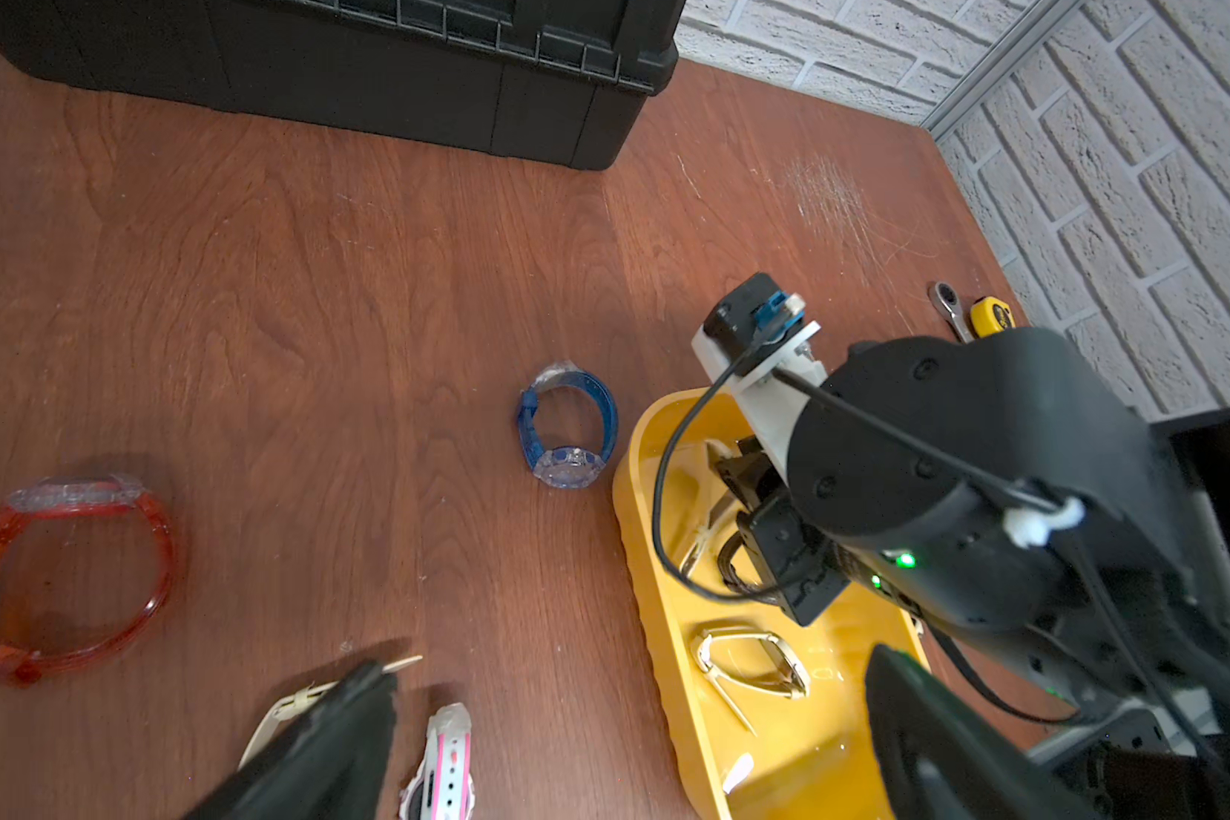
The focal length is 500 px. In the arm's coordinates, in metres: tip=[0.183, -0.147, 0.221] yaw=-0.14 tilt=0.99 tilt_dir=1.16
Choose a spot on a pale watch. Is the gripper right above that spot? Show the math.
Pale watch: pixel (786, 673)
Where the gripper would land: (489, 659)
Error right in the picture ≈ 0.188 m
Error up in the picture ≈ -0.010 m
Picture right, in the arm's axes = (cos(yaw), sin(yaw)) = (cos(-0.14), sin(-0.14)) = (0.990, -0.140)
Picture up, in the arm's axes = (-sin(yaw), cos(yaw)) = (0.140, 0.990)
Move = error right × picture right + error up × picture up = 0.188 × (0.990, -0.140) + (-0.010) × (0.140, 0.990) = (0.185, -0.036) m
Target = tip + move = (0.183, -0.147) + (0.185, -0.036) = (0.368, -0.183) m
Distance to move = √(0.185² + (-0.036)²) = 0.188 m
Lined up (within 0.02 m)? 0.188 ≥ 0.02, so no
